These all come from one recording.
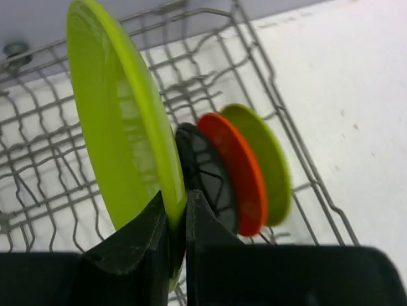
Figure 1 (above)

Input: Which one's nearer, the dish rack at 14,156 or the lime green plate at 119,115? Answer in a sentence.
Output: When the dish rack at 14,156 and the lime green plate at 119,115 are compared by distance to the camera, the closer is the lime green plate.
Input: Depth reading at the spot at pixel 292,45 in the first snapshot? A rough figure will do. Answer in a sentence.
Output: Along the camera's viewing axis, the spot at pixel 292,45 in the first snapshot is 498 millimetres out.
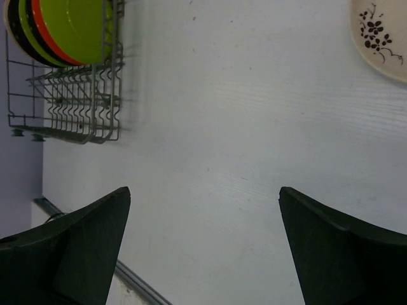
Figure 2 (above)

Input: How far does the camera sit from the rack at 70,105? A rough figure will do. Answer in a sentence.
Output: The picture puts the rack at 70,105 at a depth of 641 millimetres.
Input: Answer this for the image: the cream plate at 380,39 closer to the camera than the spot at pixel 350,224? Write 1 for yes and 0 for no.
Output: 0
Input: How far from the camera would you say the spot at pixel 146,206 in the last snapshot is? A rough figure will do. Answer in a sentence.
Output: By my estimate, the spot at pixel 146,206 in the last snapshot is 477 millimetres from the camera.
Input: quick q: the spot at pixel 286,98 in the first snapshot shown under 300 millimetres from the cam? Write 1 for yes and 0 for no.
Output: 0
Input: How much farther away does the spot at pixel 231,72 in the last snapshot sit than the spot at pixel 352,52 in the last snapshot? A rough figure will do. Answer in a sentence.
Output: Relative to the camera, the spot at pixel 231,72 in the last snapshot is deeper than the spot at pixel 352,52 in the last snapshot by 89 millimetres.
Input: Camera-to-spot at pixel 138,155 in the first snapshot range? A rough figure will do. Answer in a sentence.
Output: The picture puts the spot at pixel 138,155 in the first snapshot at a depth of 197 millimetres.
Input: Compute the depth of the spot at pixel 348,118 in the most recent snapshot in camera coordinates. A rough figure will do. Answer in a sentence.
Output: Measured from the camera, the spot at pixel 348,118 in the most recent snapshot is 262 millimetres away.
